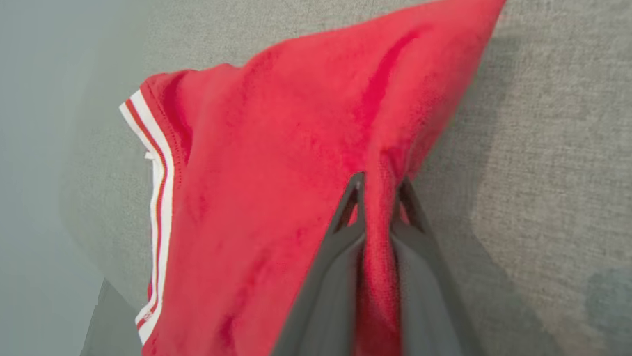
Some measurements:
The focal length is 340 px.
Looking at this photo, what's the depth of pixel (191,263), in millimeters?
182 millimeters

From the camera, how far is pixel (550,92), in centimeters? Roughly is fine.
10 centimeters

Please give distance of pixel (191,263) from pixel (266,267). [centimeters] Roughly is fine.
5 centimeters

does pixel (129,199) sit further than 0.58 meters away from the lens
No

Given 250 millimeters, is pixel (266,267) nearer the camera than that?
Yes

